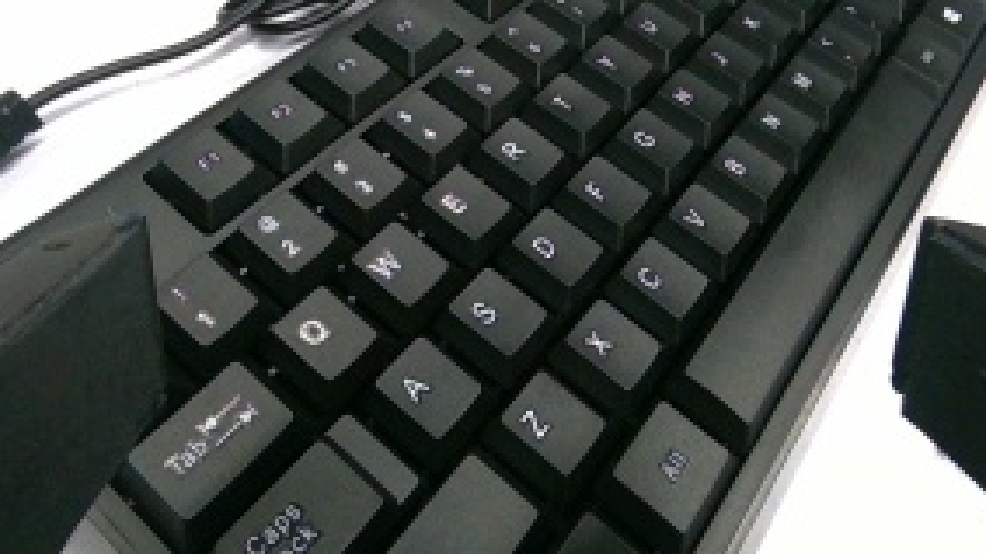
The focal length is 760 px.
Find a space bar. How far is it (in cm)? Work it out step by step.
Position in the image: (743, 360)
Edge pixels: (779, 232), (845, 276)
Size in pixels = √((845 - 779)² + (276 - 232)²) = 79 px
Actual size ≈ 1.5 cm
Depth = focal length × actual size / size in pixels = 760 × 1.5 / 79 = 14.4 cm
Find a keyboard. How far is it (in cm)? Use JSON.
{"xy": [527, 221], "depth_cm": 15.2}
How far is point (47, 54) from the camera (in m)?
0.18
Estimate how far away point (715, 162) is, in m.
0.16
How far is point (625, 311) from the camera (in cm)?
14.3
